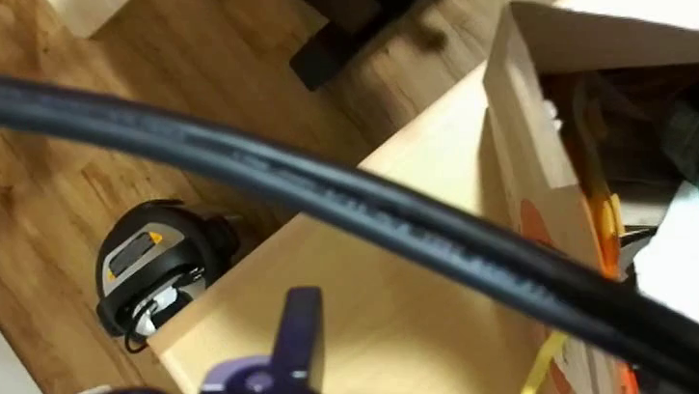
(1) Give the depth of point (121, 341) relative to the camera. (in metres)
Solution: 1.601 metres.
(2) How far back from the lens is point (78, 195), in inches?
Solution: 65.3 inches.
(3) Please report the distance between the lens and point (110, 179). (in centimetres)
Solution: 163.5 centimetres.
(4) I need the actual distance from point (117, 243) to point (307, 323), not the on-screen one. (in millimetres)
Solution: 1278 millimetres.
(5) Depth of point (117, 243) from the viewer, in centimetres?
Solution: 134.2 centimetres.
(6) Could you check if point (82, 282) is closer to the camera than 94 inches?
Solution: Yes.
